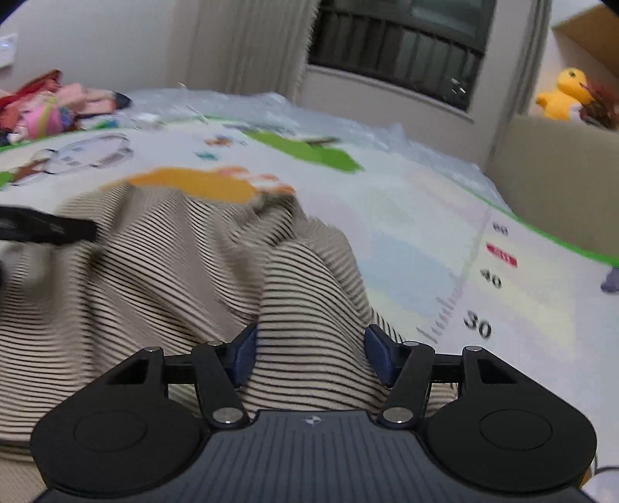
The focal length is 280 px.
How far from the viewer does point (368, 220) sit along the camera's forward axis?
33.1cm

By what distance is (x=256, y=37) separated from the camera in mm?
1697

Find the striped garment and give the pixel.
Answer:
(174, 271)

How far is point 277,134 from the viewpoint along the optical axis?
61.2 cm

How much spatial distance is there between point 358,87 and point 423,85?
1.612ft

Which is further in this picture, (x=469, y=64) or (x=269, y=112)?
(x=469, y=64)

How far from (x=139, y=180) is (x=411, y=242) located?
33.8cm

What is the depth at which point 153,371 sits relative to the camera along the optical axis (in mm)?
67

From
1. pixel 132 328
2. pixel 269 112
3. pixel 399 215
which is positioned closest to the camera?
pixel 132 328

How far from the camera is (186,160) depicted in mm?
383

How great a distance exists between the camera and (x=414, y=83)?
174.7 cm

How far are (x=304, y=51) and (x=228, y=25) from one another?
2.271 feet

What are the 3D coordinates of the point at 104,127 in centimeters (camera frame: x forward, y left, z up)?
(47.7, 48.2, 31.0)

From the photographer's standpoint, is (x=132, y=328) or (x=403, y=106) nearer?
(x=132, y=328)

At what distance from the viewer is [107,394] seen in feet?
0.171

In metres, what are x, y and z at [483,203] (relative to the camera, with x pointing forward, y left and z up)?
(0.502, -0.344, 0.120)

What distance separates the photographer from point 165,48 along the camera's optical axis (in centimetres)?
127.7

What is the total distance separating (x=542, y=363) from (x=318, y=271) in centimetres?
23.8
